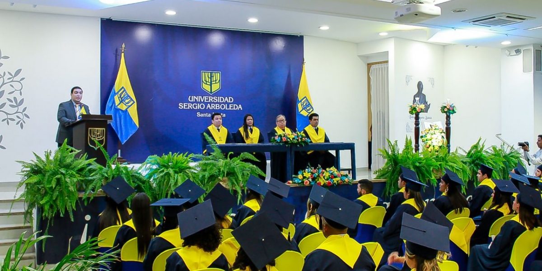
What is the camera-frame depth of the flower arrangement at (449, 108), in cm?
890.6
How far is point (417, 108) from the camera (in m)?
8.789
